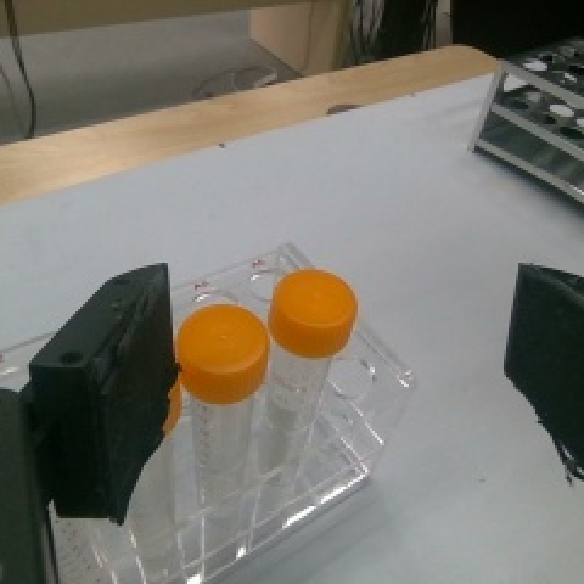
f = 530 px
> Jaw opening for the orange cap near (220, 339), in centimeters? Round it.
Maybe 2 centimeters.
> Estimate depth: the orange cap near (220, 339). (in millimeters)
It's 117 millimeters away.
